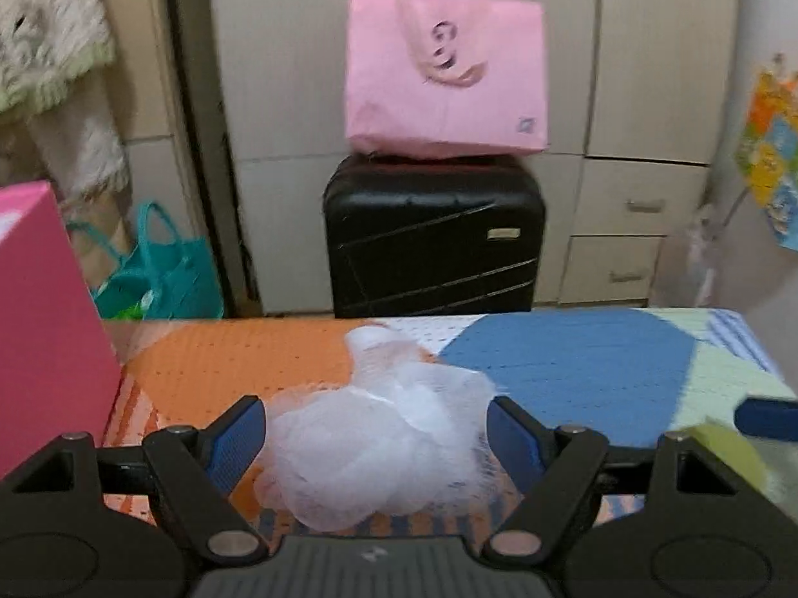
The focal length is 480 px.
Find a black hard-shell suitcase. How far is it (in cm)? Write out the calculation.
Location: (434, 237)
Edge pixels: (325, 236), (544, 230)
Apparent span = sqrt((544 - 325)**2 + (236 - 230)**2) = 219 px
Actual span ~ 34.2 cm
Depth = focal length * actual span / apparent span = 480 * 34.2 / 219 = 75.0 cm
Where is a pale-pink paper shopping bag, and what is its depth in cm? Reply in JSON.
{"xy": [444, 82], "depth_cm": 67.9}
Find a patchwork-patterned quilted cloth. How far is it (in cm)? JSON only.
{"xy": [560, 372], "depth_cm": 22.4}
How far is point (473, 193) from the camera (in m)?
0.701
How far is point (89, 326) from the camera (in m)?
0.195
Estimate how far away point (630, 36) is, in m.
0.713
